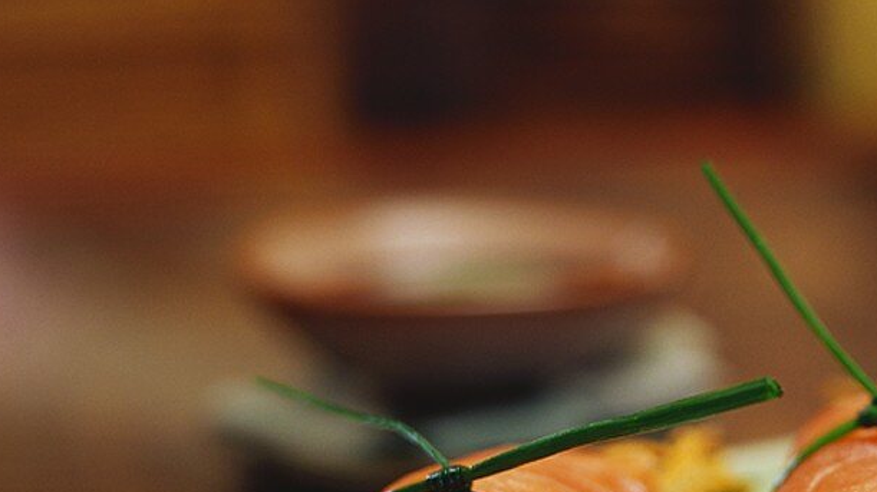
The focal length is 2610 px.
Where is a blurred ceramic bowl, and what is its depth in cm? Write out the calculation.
Location: (462, 286)
Opposite edges: (244, 281), (671, 289)
Span in the image = √((671 − 244)² + (289 − 281)²) = 427 px
Physical span ≈ 11.4 cm
Distance = focal length × physical span / span in the image = 2610 × 11.4 / 427 = 69.7 cm
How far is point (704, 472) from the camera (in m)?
0.538
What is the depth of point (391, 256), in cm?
74.6
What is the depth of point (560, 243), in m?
0.751
